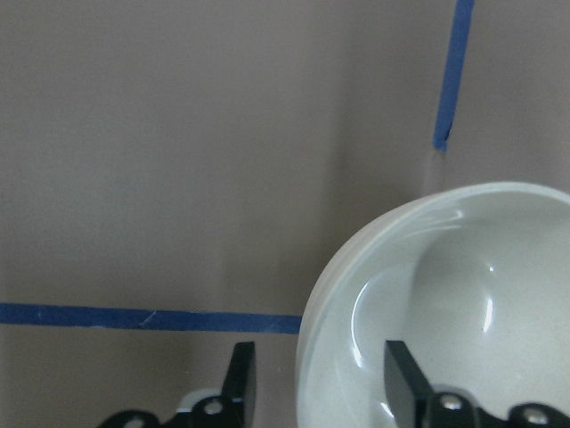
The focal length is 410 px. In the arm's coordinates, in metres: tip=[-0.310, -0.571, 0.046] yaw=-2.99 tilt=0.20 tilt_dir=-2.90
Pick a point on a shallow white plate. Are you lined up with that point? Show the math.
Shallow white plate: at (460, 274)
Where the gripper would land: (291, 317)
Offset right in the picture ≈ 0.090 m
Offset up in the picture ≈ 0.019 m
Picture right, in the arm's axes = (cos(yaw), sin(yaw)) = (cos(-2.99), sin(-2.99)) = (-0.989, -0.151)
Picture up, in the arm's axes = (-sin(yaw), cos(yaw)) = (0.151, -0.989)
Move = offset right · picture right + offset up · picture up = 0.090 · (-0.989, -0.151) + 0.019 · (0.151, -0.989) = (-0.086, -0.032) m
Goal = tip + move = (-0.310, -0.571) + (-0.086, -0.032) = (-0.396, -0.603) m
Distance to move = √((-0.086)² + (-0.032)²) = 0.092 m
Lined up (within 0.02 m)? 0.092 ≥ 0.02, so no
